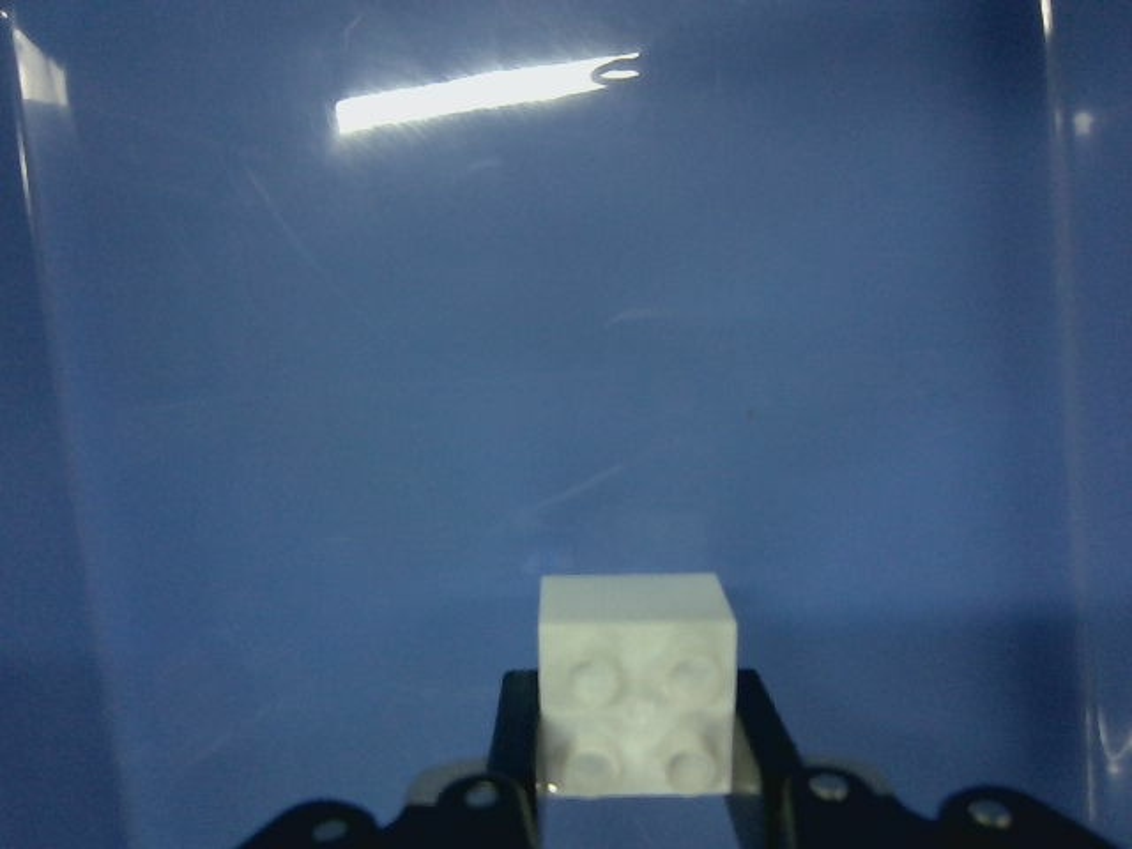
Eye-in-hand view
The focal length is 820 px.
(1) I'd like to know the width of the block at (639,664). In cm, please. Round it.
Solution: 3 centimetres
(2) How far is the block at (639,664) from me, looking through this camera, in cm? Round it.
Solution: 13 centimetres
